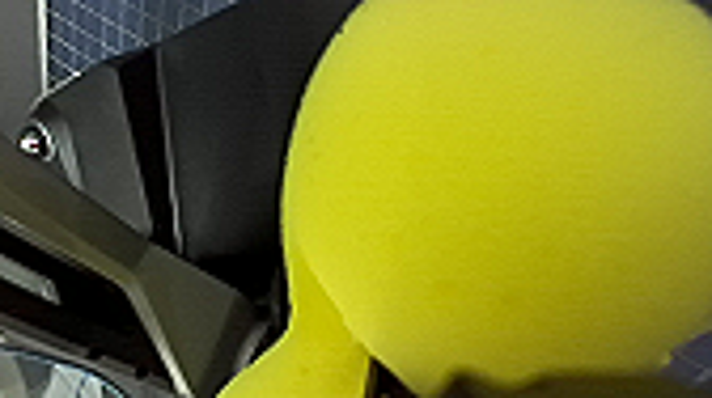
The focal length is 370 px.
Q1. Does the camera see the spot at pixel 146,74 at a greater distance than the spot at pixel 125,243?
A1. Yes

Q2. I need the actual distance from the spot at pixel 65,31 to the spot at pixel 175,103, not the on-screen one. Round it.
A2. Approximately 0.69 m

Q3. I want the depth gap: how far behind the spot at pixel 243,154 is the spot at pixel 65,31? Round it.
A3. Approximately 0.48 m

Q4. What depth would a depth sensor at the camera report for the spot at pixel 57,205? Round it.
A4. Approximately 0.20 m

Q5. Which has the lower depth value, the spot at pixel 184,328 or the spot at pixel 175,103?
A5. The spot at pixel 184,328

